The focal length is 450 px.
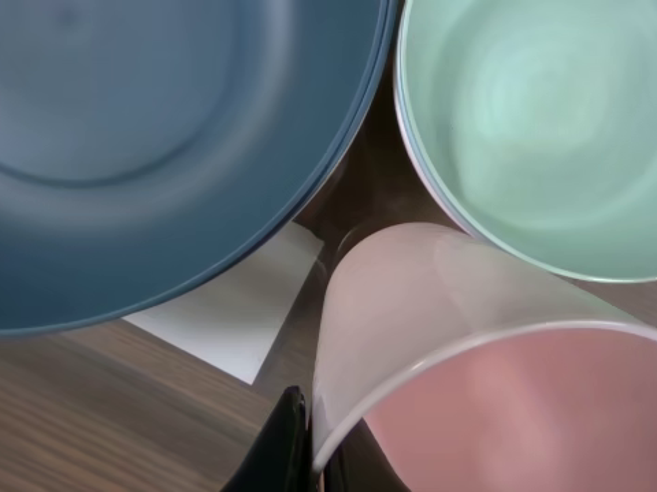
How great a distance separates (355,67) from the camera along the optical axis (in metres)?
0.13

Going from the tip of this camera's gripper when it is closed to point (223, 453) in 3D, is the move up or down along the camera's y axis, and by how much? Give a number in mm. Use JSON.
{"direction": "down", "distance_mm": 59}

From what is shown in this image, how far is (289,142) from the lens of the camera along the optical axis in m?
0.14

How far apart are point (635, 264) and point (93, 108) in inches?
7.47

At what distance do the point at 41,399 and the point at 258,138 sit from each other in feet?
0.52

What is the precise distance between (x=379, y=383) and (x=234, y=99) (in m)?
0.12

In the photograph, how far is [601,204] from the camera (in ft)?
0.53

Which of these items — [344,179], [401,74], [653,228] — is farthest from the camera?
[344,179]

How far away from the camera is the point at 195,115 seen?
0.532 ft

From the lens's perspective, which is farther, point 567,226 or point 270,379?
point 270,379

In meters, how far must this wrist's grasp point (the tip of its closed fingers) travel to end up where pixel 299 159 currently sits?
0.07

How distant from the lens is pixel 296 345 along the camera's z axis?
7.60 inches

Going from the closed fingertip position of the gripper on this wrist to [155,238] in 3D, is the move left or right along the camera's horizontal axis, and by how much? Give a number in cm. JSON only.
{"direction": "left", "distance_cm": 5.6}

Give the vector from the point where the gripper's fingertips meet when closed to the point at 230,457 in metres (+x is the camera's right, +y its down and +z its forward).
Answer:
(-0.043, 0.061, 0.104)

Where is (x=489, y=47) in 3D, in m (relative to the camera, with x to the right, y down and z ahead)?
(0.058, -0.072, 0.160)

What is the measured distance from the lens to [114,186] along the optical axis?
0.16m

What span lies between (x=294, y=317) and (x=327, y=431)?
0.12 m

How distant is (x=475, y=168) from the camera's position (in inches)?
6.41

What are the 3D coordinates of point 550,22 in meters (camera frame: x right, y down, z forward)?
(0.080, -0.081, 0.159)

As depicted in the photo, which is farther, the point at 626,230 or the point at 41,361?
the point at 41,361

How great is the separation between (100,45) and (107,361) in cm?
13.1

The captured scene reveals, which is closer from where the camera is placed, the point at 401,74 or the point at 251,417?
the point at 401,74

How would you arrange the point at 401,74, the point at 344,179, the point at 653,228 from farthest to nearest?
the point at 344,179 > the point at 653,228 > the point at 401,74

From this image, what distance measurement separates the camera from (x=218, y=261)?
0.12m

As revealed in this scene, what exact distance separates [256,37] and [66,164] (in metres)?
0.08

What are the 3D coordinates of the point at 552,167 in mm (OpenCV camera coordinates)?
(82, -29, 163)

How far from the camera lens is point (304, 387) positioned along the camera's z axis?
195mm
